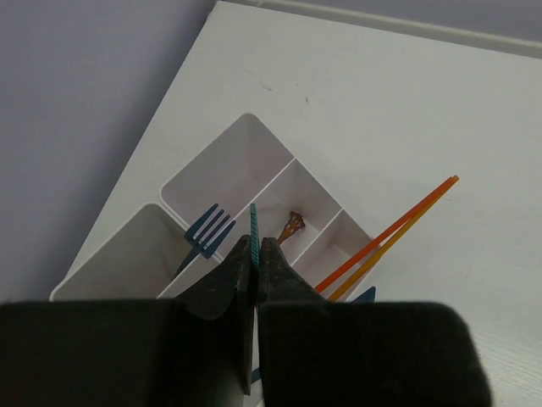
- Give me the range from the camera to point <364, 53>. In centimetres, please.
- Estimated at 42.7 cm.
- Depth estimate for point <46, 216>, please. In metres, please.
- About 0.348 m.
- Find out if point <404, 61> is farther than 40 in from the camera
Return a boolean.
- False
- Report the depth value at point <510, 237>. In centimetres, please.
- Somewhere near 32.5 cm.
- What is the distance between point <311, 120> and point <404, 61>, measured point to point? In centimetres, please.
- Roughly 14.7 cm.
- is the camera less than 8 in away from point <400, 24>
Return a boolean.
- False
